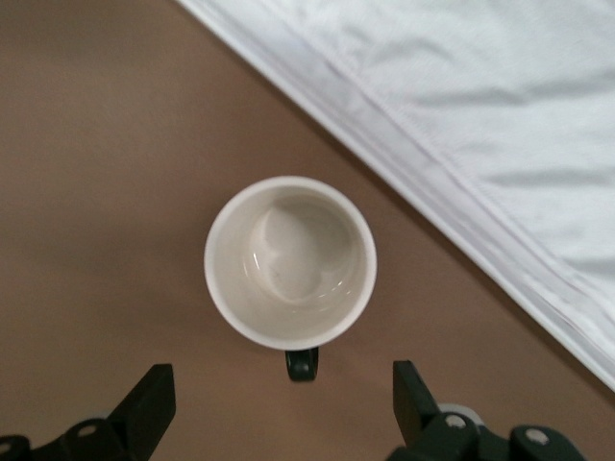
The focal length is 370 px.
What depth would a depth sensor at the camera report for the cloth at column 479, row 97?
About 27.1cm.
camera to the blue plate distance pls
Not visible.
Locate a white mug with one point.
column 290, row 261
